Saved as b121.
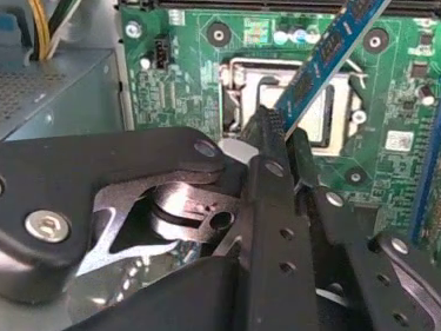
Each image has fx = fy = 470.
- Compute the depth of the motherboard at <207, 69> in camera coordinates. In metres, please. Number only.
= 0.242
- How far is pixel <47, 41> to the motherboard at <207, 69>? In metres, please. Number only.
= 0.079
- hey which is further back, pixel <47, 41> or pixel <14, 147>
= pixel <47, 41>
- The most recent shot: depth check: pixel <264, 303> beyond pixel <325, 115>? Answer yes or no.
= no
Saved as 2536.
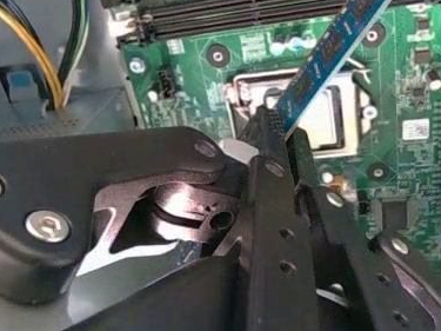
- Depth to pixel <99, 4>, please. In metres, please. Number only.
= 0.243
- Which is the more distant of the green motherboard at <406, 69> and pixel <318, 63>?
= green motherboard at <406, 69>
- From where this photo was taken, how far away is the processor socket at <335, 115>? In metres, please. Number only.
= 0.237
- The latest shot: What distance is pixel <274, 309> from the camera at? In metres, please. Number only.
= 0.074
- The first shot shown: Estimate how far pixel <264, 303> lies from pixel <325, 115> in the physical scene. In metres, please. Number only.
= 0.178
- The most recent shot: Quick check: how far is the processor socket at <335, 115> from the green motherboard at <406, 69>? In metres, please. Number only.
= 0.040
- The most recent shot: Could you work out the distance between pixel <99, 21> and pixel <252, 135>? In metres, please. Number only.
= 0.139
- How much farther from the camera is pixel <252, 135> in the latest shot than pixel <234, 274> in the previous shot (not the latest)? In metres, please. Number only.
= 0.064
